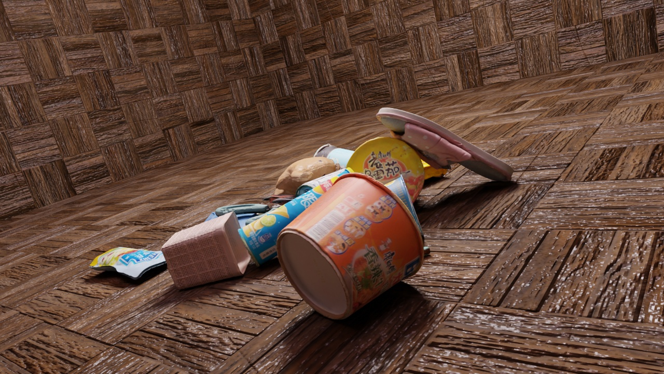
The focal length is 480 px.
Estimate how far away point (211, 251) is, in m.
0.73
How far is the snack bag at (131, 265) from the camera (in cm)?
92.8
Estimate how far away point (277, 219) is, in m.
0.75
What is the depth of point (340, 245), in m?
0.50
